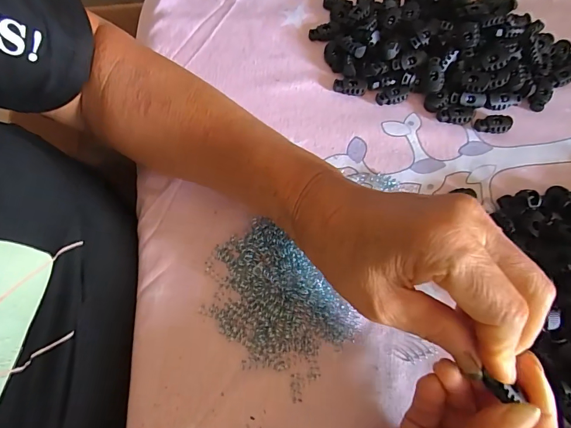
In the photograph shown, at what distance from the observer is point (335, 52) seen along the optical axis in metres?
0.340

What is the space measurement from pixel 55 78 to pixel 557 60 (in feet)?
1.341

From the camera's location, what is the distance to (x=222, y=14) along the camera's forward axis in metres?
0.364

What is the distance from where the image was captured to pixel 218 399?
0.244 meters

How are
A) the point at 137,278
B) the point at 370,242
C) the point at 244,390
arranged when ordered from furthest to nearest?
the point at 137,278 > the point at 244,390 > the point at 370,242

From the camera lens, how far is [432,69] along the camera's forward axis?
313mm

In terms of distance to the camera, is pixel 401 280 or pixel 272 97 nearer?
pixel 401 280

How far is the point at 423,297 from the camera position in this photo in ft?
0.614

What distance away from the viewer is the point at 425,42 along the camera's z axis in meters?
0.325

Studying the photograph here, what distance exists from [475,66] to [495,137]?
0.204ft

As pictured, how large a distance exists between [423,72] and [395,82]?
24 millimetres

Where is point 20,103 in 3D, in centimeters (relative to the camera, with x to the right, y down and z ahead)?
(-17.8, -7.4, 24.7)

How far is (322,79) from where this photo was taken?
0.338m

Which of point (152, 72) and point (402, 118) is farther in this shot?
point (402, 118)

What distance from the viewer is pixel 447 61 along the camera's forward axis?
1.041 ft

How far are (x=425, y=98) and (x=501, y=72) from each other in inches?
2.43

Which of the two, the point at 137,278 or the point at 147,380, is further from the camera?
the point at 137,278

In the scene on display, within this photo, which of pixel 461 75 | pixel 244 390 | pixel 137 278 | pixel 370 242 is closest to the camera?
pixel 370 242

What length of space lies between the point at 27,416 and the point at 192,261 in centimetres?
12.9

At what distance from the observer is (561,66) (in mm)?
333

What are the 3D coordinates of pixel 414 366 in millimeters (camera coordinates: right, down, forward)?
(88, 105, 254)

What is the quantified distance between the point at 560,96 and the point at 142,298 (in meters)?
0.390

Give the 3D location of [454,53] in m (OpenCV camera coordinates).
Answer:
(0.143, -0.135, 0.316)
